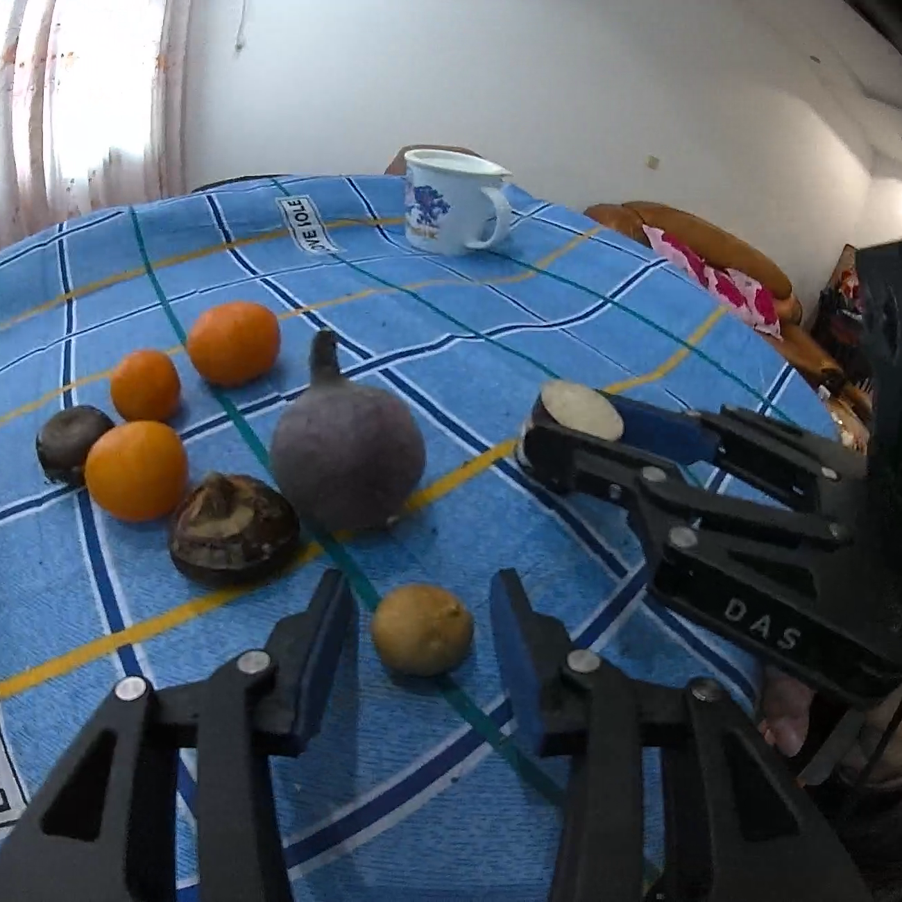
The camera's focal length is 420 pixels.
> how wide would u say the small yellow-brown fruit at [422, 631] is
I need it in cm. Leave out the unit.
2.7
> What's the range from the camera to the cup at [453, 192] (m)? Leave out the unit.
0.320
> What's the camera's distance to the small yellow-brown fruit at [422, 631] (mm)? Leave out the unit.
101
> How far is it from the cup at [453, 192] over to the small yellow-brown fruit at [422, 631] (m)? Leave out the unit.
0.367
